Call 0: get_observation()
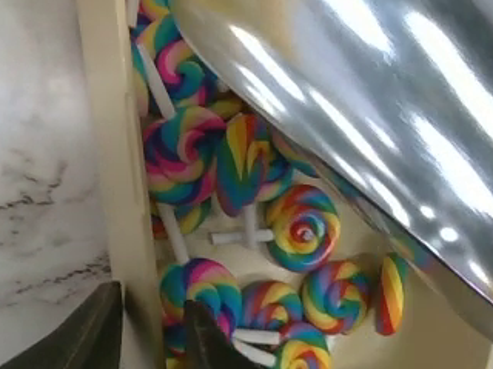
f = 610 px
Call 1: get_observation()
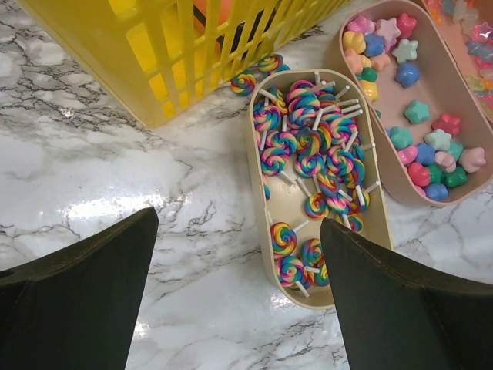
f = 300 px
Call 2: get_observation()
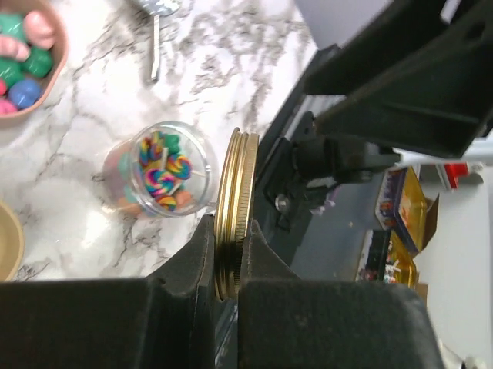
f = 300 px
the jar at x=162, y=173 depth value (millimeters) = 260
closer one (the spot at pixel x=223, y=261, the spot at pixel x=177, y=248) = spot at pixel x=223, y=261
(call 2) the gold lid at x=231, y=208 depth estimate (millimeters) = 118
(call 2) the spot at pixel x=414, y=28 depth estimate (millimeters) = 184
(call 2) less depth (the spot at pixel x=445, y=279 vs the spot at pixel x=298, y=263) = spot at pixel x=298, y=263
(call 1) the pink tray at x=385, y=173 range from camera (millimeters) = 273
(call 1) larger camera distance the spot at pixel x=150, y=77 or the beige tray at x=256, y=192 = beige tray at x=256, y=192
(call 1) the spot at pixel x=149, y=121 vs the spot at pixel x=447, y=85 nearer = spot at pixel x=149, y=121
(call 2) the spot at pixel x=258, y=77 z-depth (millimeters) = 445
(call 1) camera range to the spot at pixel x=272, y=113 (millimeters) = 245
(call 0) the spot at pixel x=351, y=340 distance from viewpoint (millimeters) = 191
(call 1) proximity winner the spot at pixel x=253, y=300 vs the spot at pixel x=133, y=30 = spot at pixel x=133, y=30
